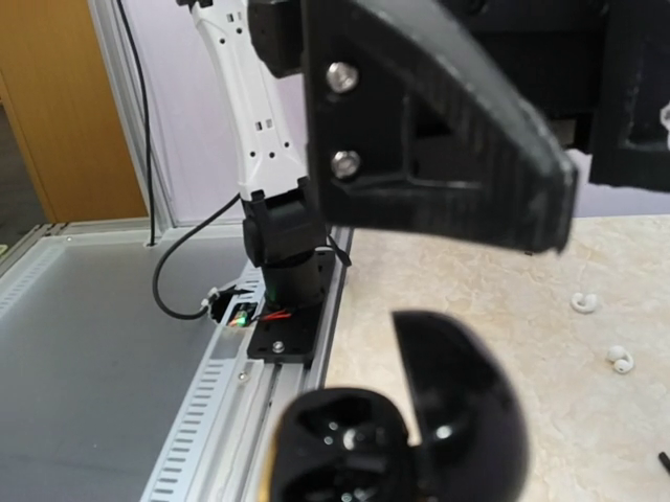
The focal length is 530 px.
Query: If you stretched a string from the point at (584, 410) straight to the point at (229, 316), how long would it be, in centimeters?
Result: 38.8 cm
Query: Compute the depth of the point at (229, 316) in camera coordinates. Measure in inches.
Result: 24.0 in
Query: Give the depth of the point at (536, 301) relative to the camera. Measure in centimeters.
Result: 55.5 cm
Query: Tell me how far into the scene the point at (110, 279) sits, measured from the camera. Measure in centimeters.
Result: 71.0 cm
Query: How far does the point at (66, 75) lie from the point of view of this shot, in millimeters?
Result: 1332 mm
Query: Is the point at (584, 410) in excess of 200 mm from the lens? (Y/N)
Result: Y
